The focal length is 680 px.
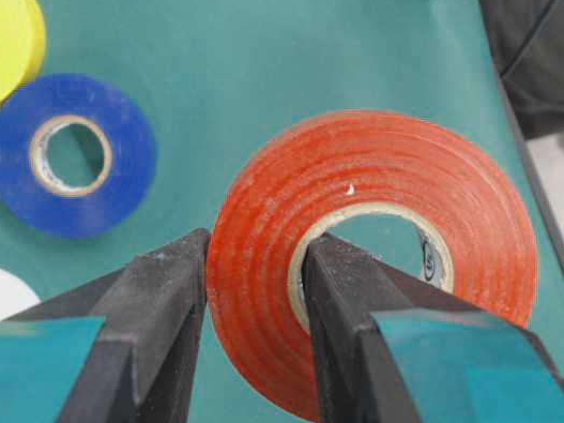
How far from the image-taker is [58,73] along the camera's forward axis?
0.307 meters

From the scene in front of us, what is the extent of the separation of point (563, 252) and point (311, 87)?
15.7 centimetres

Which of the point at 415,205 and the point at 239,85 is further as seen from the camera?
the point at 239,85

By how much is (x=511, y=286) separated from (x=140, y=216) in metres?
0.226

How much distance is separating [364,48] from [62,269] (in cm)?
18.4

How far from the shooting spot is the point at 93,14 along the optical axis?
323 millimetres

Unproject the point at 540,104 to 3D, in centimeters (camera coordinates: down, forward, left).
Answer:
(-11.8, 76.6, -28.6)

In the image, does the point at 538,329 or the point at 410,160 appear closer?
the point at 410,160

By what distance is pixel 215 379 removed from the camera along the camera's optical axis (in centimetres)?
34.4

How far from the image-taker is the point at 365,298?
0.328 feet

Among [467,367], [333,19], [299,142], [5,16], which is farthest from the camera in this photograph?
[333,19]

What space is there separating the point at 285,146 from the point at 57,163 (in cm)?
22.2

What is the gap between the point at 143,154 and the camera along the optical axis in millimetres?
313

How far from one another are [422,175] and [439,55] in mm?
219

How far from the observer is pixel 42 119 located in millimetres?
308

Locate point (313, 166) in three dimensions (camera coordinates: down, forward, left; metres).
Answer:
(-0.009, 0.135, -0.006)

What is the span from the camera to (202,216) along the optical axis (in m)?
0.336

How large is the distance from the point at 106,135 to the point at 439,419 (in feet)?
0.875

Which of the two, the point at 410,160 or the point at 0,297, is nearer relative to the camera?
the point at 410,160

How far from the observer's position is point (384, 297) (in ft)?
0.331

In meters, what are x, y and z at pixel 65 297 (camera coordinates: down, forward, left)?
(0.014, 0.106, 0.034)

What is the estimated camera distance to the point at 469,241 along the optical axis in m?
0.138

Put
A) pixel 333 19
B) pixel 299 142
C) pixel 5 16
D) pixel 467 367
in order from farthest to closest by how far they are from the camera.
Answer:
pixel 333 19
pixel 5 16
pixel 299 142
pixel 467 367
